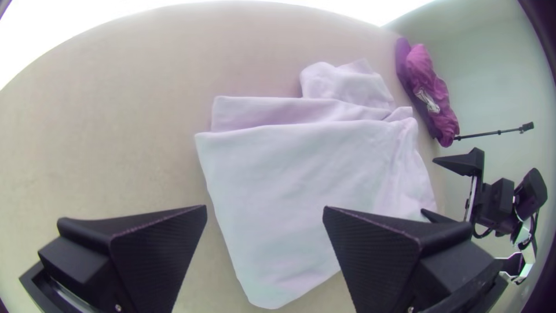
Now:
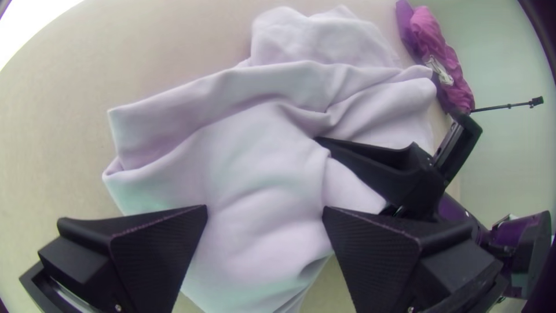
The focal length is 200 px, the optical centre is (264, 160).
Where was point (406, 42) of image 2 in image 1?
[400, 76]
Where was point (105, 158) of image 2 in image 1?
[187, 140]
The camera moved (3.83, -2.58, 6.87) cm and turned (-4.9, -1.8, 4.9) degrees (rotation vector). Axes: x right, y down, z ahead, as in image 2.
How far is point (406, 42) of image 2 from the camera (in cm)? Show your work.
In image 1: (400, 76)
Lens distortion: too large to triangulate
Depth by eye ≈ 26.2 cm
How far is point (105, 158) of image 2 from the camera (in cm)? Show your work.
In image 1: (187, 140)
Lens distortion: too large to triangulate
Depth by eye ≈ 10.1 cm
